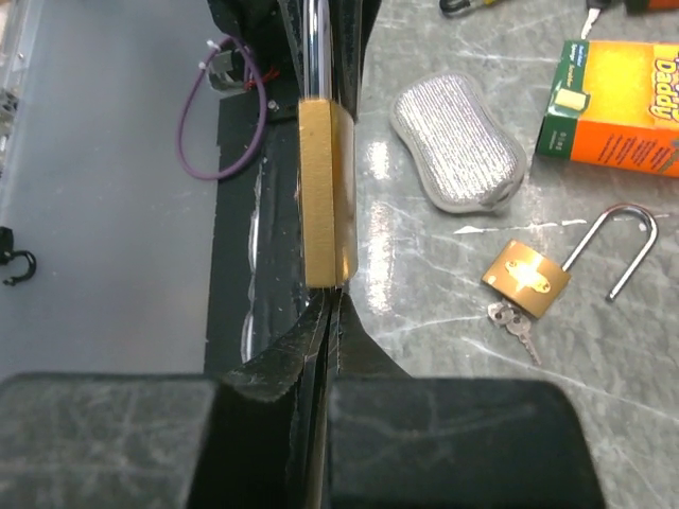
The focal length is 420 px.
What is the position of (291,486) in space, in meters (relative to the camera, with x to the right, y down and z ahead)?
(-0.009, 0.038, 0.067)

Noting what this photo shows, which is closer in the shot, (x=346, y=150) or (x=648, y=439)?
(x=346, y=150)

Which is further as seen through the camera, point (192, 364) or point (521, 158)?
point (192, 364)

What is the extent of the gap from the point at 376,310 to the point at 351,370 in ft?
1.038

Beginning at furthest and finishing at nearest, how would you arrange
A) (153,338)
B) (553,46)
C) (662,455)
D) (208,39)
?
(208,39) > (153,338) > (553,46) > (662,455)

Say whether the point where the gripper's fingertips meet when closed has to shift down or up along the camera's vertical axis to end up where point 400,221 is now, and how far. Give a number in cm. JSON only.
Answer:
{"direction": "up", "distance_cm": 4.9}

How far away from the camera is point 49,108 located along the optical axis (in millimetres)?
620

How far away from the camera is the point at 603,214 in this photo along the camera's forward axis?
350mm

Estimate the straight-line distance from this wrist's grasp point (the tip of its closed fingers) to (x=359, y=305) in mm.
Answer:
253

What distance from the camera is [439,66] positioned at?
43.9cm

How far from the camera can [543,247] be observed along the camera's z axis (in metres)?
0.362

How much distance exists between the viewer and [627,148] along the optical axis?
0.327 meters

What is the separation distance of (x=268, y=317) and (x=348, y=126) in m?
0.326

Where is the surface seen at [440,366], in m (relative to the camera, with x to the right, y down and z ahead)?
(0.081, 0.099, 0.363)

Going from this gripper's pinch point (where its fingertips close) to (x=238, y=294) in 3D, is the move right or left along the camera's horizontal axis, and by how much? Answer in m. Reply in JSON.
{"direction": "left", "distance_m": 0.109}

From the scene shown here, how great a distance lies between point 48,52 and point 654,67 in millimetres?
807

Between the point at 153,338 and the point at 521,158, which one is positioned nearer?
the point at 521,158

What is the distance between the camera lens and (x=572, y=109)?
31.7cm

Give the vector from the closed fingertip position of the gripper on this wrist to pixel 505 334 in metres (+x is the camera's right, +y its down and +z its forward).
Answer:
(0.140, 0.051, 0.204)

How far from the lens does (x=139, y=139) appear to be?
0.543 m

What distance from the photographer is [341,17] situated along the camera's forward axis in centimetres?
12.2

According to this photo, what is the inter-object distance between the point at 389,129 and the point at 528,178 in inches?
5.81

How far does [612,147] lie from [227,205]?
377 mm

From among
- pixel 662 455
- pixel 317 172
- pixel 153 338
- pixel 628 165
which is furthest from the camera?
pixel 153 338

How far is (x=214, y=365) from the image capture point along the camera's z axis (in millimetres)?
425

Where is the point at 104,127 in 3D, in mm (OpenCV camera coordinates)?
(-336, -172, 571)

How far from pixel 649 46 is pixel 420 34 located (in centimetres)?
22.3
